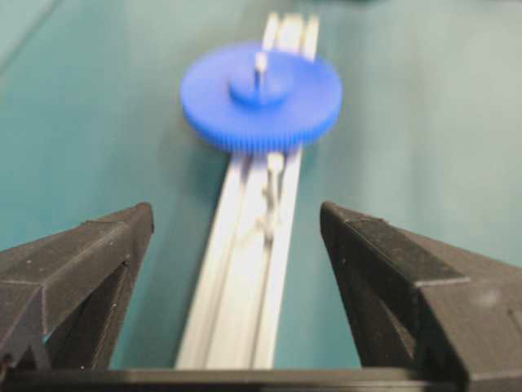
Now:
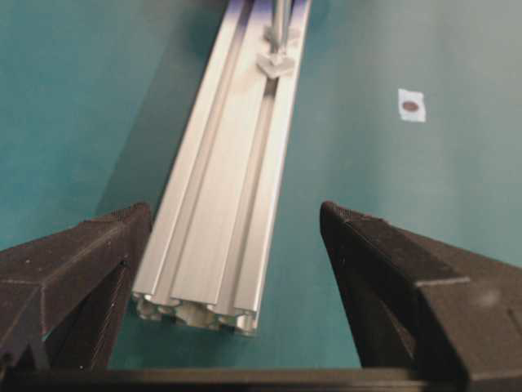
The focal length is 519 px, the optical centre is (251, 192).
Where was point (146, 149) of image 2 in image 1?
[163, 299]
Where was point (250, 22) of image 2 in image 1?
[250, 177]
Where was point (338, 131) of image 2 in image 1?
[327, 276]
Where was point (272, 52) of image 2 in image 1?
[268, 212]
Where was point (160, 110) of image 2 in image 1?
[174, 259]
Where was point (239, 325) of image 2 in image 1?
out of view
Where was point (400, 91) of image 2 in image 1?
hidden
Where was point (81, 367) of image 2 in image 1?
on the gripper
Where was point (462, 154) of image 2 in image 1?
hidden
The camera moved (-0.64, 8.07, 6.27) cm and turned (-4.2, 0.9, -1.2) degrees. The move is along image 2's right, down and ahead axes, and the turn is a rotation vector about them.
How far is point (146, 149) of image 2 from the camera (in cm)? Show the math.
Match in image 1: (163, 299)
Lens distortion: small
Corrected for the turn = (163, 299) rotated by (4.2, -0.9, 1.2) degrees = (154, 258)
Shift in y = 258 − 149 = 109 px
Pixels from centre = 258 − 192 = 66 px
Depth = (focal length × move down − pixels from centre × move ahead) / shift = (519 × 8.07 − 66 × 6.27) / 109 = (4188.33 − 413.82) / 109 = 3774.51 / 109 = 34.6 cm
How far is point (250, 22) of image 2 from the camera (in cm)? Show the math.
Match in image 1: (250, 177)
Lens distortion: small
Corrected for the turn = (250, 177) rotated by (4.2, -0.9, 1.2) degrees = (243, 139)
Shift in y = 139 − 22 = 117 px
Pixels from centre = 139 − 192 = -53 px
Depth = (focal length × move down − pixels from centre × move ahead) / shift = (519 × 8.07 − (-53) × 6.27) / 117 = (4188.33 − (-332.31)) / 117 = 4520.64 / 117 = 38.6 cm
